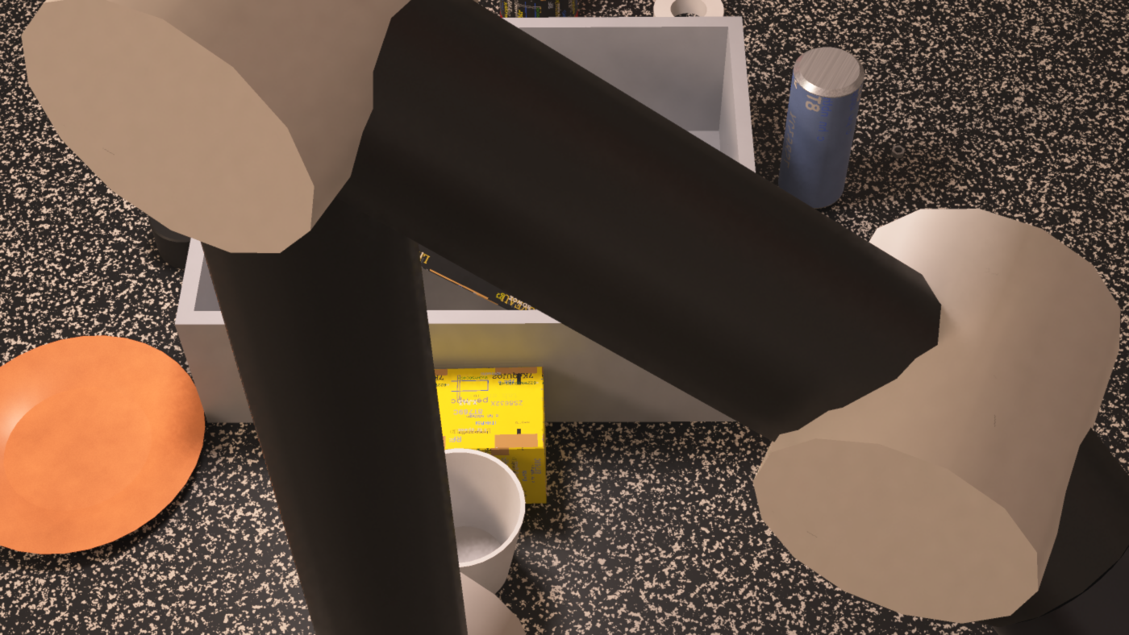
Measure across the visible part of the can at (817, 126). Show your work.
Physical span ≈ 5.2 cm
Edges: (786, 121), (853, 133)
Span in the image = √((853 - 786)² + (133 - 121)²) = 68 px
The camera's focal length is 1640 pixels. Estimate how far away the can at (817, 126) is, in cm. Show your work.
Distance = focal length × physical span / span in the image = 1640 × 5.2 / 68 = 125.4 cm
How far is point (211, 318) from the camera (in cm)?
110.6
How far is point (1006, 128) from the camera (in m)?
1.367
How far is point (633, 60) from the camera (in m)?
1.303
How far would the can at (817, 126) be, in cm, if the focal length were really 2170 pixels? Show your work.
Distance = focal length × physical span / span in the image = 2170 × 5.2 / 68 = 165.9 cm
